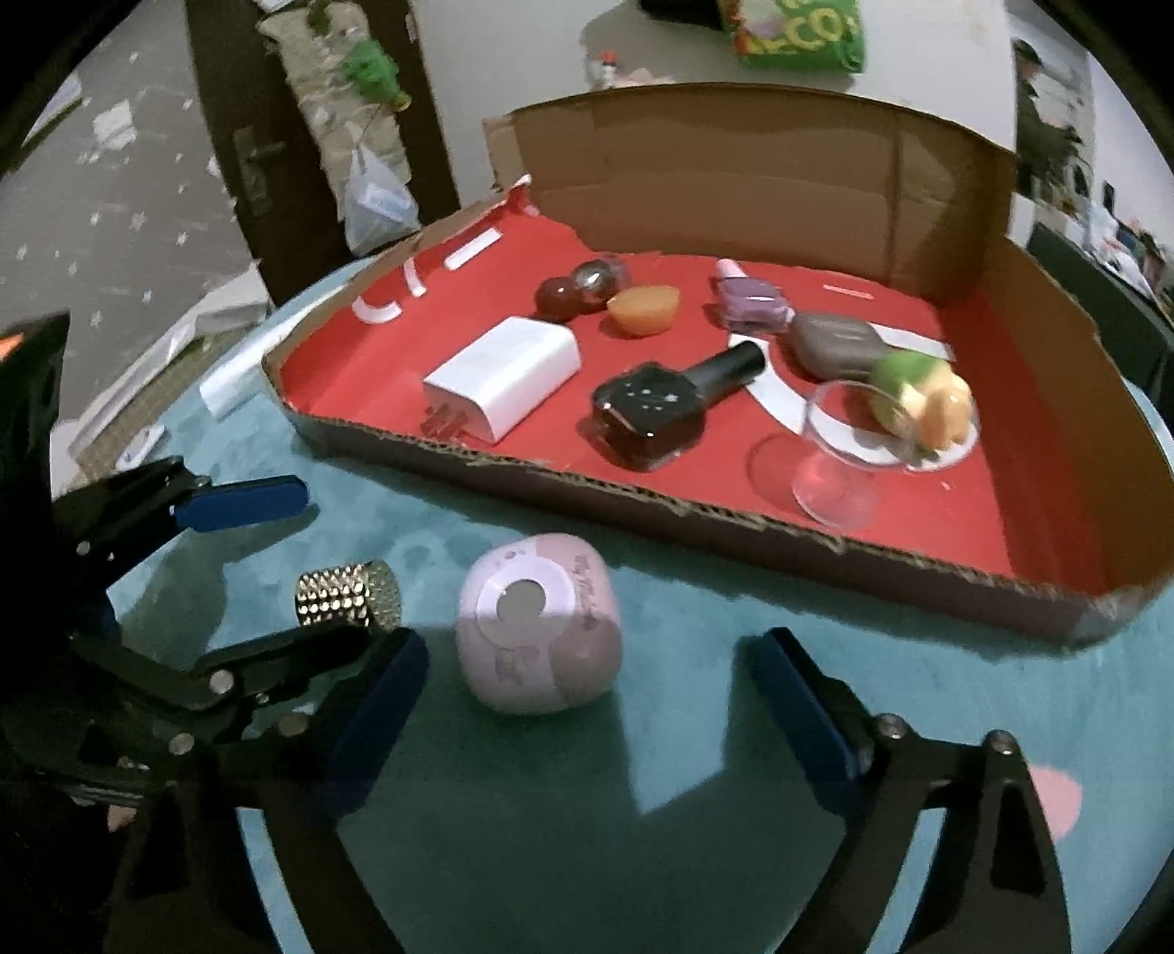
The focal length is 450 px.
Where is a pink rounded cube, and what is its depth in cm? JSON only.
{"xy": [540, 635], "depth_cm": 10.5}
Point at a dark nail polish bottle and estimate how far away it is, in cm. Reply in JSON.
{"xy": [661, 412], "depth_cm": 15.2}
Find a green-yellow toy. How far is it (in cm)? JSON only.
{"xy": [925, 397], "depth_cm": 12.9}
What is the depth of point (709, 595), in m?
0.130
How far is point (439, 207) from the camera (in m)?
1.213
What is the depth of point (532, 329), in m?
0.193
